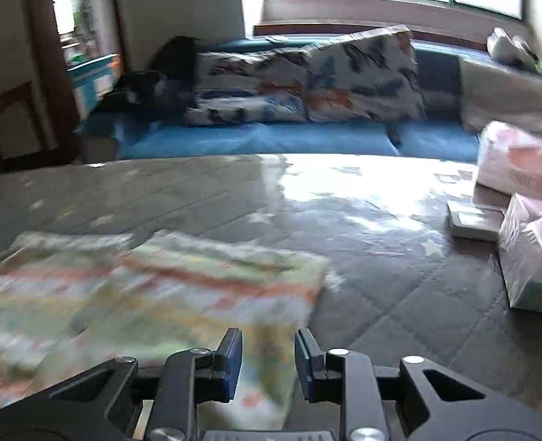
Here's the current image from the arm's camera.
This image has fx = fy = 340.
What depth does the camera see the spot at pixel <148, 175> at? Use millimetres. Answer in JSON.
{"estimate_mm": 424}
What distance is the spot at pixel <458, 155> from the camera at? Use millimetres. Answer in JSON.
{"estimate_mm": 1193}
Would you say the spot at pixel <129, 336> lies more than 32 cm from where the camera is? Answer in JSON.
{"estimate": false}
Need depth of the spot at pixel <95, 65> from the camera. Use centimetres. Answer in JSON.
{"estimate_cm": 285.7}
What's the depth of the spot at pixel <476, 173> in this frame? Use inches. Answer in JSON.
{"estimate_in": 14.0}
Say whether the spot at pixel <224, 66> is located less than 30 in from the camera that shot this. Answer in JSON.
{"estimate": false}
